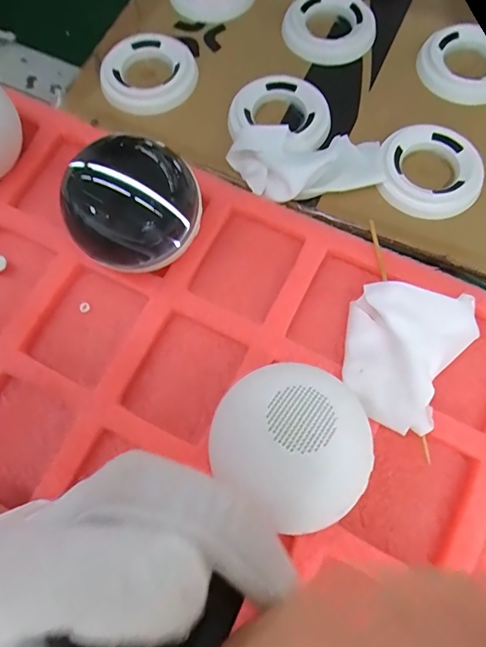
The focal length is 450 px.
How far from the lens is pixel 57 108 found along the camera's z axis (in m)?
0.352

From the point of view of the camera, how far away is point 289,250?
0.284 m

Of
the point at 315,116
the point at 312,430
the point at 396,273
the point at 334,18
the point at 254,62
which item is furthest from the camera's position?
the point at 254,62

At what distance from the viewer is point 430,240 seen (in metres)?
0.289

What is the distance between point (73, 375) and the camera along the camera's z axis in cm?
28.4

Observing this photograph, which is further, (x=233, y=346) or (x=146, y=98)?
(x=146, y=98)

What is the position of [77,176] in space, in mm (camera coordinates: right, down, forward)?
(-90, -79, 246)

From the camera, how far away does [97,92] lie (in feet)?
1.103

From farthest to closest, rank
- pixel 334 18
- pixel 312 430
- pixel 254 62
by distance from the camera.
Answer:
1. pixel 254 62
2. pixel 334 18
3. pixel 312 430

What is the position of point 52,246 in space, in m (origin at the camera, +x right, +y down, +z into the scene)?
(-0.123, -0.050, 0.296)

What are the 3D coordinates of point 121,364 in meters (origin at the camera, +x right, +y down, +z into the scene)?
(-0.074, 0.025, 0.279)

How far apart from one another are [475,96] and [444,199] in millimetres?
102

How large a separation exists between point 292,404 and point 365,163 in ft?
0.620

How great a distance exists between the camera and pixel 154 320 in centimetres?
27.8

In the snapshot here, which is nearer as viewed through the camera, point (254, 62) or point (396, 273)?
point (396, 273)

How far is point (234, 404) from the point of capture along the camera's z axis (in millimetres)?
211

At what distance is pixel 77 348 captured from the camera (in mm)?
286

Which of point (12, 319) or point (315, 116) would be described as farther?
point (315, 116)

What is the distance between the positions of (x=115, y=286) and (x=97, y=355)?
4.6 centimetres

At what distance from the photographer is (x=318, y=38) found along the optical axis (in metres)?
0.349

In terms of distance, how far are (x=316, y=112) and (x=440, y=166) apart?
3.73 inches

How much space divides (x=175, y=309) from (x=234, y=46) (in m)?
0.240

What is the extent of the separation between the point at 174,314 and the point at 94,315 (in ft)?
0.187
